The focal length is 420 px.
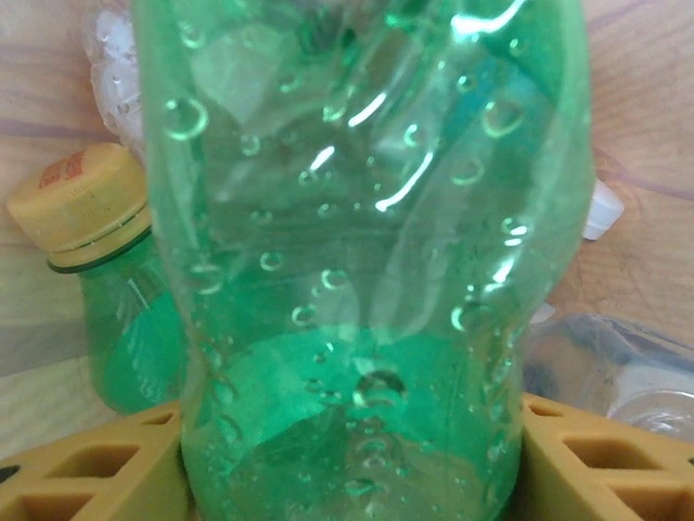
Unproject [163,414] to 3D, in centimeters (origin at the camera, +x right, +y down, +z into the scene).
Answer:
(-3.5, 3.1, 8.2)

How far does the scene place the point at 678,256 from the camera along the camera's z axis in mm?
175

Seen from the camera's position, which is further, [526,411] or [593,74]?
[593,74]

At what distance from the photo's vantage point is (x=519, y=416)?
0.249 feet

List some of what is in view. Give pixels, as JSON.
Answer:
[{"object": "yellow cap", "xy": [92, 217]}, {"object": "green bottle", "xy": [369, 271]}]

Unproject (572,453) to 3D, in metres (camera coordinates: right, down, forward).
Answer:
(0.036, 0.030, 0.065)

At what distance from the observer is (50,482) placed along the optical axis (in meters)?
0.060

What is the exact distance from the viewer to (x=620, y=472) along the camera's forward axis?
0.195 ft

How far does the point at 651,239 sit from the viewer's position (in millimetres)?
185

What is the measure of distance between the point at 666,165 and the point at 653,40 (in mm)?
48

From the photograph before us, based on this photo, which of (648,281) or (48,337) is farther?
(48,337)

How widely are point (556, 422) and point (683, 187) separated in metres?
0.144

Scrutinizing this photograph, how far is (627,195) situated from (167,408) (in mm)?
207

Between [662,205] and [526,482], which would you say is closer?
[526,482]

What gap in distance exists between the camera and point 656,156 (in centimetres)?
17.2

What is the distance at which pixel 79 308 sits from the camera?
28.5cm

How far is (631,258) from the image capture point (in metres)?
0.197

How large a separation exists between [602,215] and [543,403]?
139 millimetres
